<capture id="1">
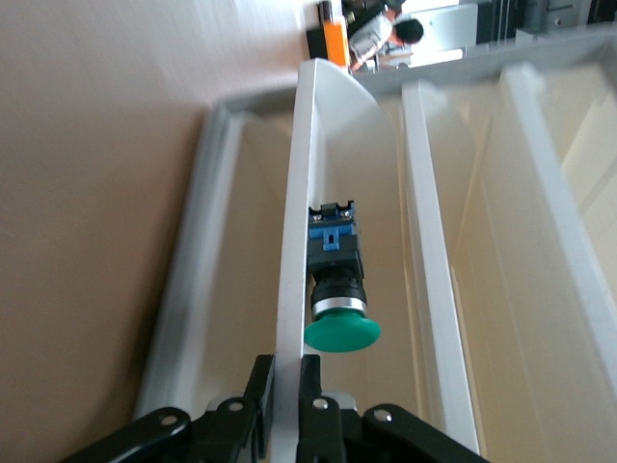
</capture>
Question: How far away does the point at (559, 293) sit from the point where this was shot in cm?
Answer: 18.3

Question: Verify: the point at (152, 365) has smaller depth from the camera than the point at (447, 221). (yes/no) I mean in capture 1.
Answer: Yes.

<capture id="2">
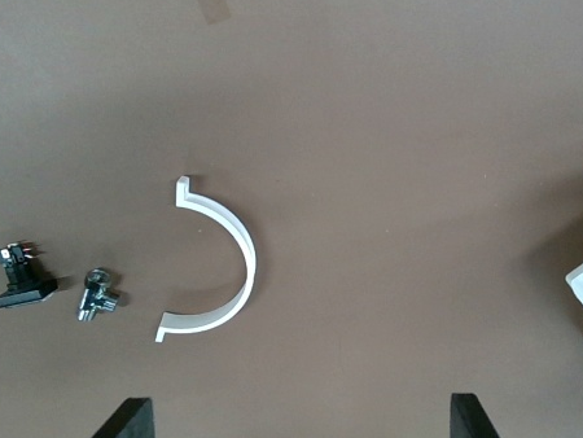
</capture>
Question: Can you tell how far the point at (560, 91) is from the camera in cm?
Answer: 47.1

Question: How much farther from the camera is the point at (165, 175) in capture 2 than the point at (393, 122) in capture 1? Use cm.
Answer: 23.9

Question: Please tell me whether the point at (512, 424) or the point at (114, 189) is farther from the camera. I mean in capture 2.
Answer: point at (512, 424)

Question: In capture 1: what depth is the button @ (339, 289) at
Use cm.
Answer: 17.9

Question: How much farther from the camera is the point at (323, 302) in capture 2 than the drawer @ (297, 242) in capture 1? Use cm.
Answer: 38.4

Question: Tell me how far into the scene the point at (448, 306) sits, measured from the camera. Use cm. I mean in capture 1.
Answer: 17.3

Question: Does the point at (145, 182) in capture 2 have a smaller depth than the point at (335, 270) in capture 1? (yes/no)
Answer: No.

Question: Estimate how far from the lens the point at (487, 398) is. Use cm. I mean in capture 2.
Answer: 62.1

